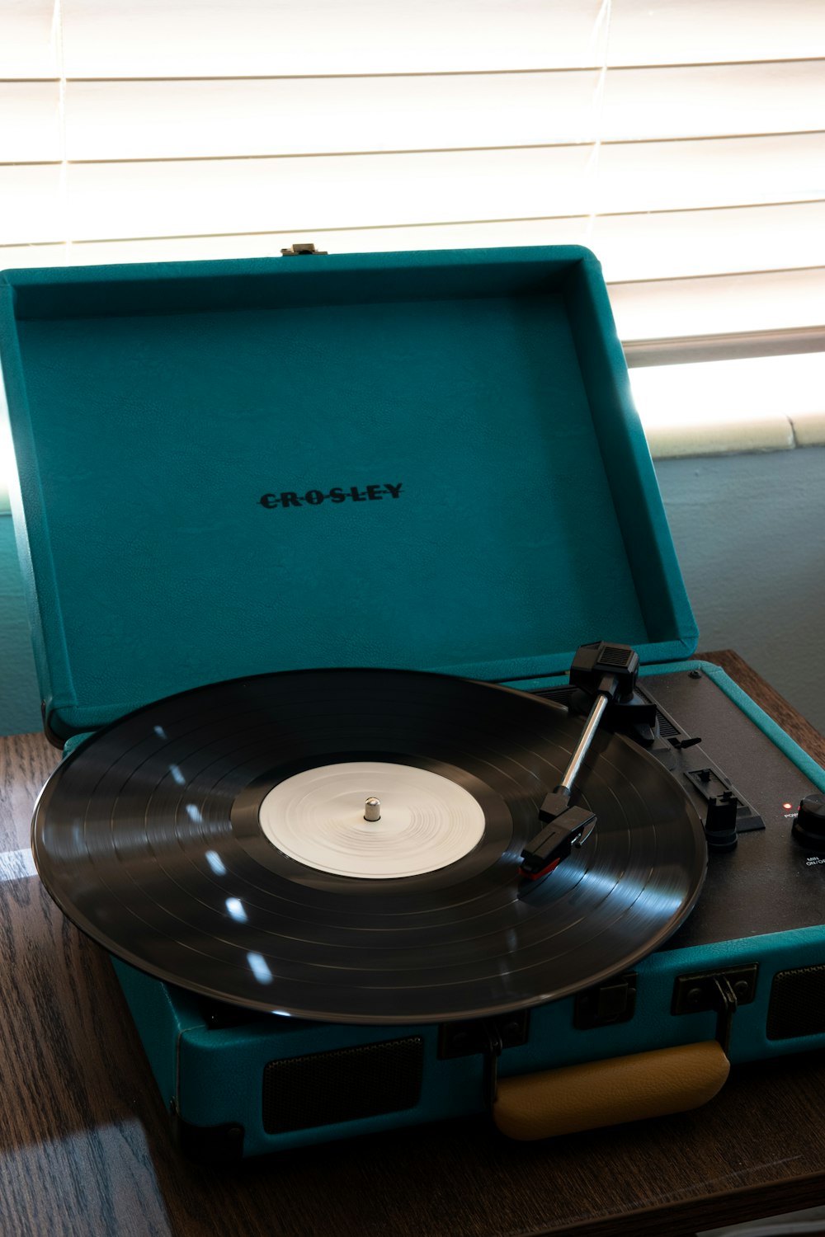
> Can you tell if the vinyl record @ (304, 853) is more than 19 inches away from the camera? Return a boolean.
true
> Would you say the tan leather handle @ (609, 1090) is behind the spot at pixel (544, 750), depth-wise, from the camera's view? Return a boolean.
false
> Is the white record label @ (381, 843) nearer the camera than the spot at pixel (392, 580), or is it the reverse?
white record label @ (381, 843)
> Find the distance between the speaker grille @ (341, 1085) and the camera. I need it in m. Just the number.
0.755
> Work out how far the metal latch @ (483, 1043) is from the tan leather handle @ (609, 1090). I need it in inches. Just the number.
2.4
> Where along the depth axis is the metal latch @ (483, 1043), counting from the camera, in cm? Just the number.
76.5
